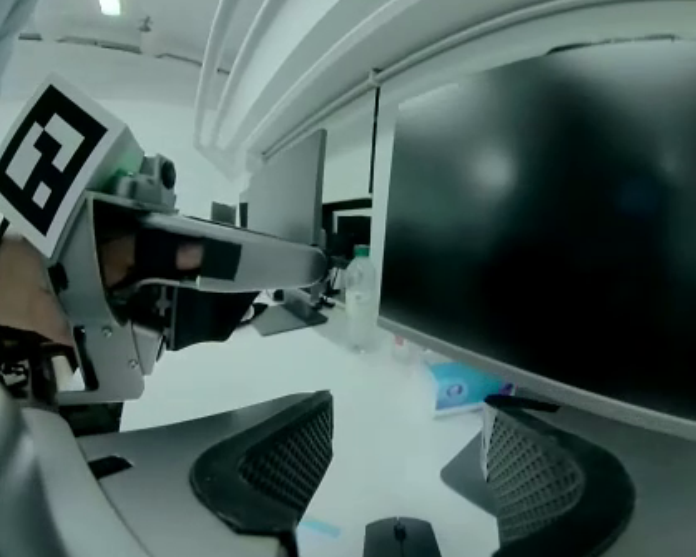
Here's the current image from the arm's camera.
(1) Is pixel x=314, y=423 more than 5.8 centimetres from where the picture was taken? Reply YES or NO.
Solution: YES
(2) So how far away from us is pixel x=489, y=499 in this picture? Answer in cm. A rough figure will do. Say it as you would aloud.
Solution: sixteen centimetres
(3) Is pixel x=387, y=293 more than 16 centimetres from where the picture was taken? Reply YES or NO.
Solution: YES
(4) How much greater is the camera distance to pixel x=271, y=117 than to pixel x=449, y=491? Answer in cm. A rough figure will do. Say it as you would aloud.
Solution: one hundred forty-five centimetres
